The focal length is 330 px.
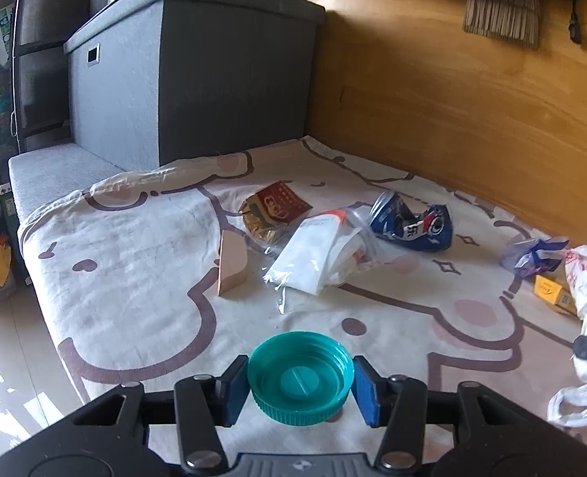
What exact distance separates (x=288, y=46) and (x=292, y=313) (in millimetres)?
544

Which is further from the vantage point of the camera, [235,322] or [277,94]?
[277,94]

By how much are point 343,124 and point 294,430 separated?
0.624m

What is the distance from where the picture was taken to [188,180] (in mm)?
495

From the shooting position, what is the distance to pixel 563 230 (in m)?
0.429

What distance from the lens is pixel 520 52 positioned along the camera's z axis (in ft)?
1.274

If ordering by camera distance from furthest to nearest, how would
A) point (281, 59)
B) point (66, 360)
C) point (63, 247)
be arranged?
point (281, 59), point (63, 247), point (66, 360)

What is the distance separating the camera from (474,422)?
0.065m

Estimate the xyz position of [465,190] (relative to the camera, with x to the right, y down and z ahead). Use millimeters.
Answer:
(314, -98, 543)

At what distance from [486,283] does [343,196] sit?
25.2 cm

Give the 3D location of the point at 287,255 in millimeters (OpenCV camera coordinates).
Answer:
(-5, 16, 305)

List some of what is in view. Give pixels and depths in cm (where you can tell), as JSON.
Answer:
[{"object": "clear pouch", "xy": [324, 252]}, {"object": "cartoon-print bedsheet", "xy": [135, 274], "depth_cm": 28.1}, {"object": "red packet", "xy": [273, 212], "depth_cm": 37.3}, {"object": "bottle cap", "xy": [301, 380], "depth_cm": 13.3}]

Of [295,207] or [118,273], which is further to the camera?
[295,207]

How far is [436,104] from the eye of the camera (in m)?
0.528

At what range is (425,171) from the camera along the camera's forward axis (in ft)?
1.928

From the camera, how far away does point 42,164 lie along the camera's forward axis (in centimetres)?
66.3

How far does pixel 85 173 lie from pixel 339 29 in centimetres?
60.1

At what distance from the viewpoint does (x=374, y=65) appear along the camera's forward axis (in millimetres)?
578
